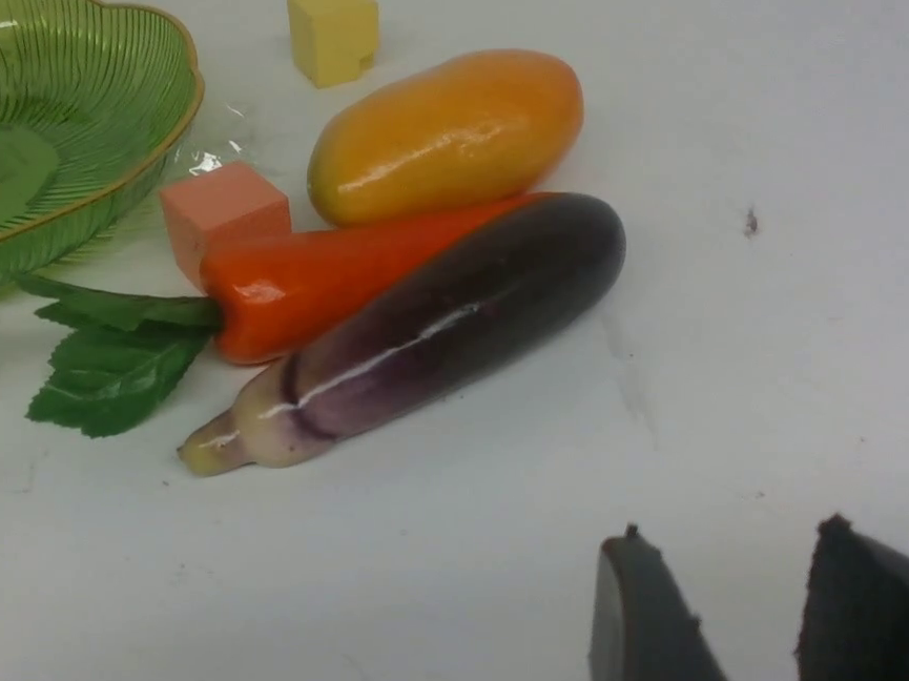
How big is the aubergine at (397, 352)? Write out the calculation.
True size ≈ 16.4 cm
Opposite edges: (198, 475), (619, 217)
Apparent size = √((619 - 198)² + (475 - 217)²) = 494 px
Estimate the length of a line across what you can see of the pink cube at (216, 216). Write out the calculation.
True size ≈ 4.4 cm
Opposite edges: (172, 246), (268, 182)
Apparent size = √((268 - 172)² + (246 - 182)²) = 115 px
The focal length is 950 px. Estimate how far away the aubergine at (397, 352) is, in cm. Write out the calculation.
Depth = focal length × true size / apparent size = 950 × 16.4 / 494 = 31.5 cm
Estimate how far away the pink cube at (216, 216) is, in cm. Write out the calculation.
Depth = focal length × true size / apparent size = 950 × 4.4 / 115 = 36.3 cm
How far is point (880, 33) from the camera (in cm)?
48.6
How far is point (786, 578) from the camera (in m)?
0.252
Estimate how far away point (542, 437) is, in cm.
29.5
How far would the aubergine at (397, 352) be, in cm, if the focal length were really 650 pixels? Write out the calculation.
Depth = focal length × true size / apparent size = 650 × 16.4 / 494 = 21.6 cm
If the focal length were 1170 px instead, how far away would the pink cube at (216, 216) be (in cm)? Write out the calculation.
Depth = focal length × true size / apparent size = 1170 × 4.4 / 115 = 44.8 cm
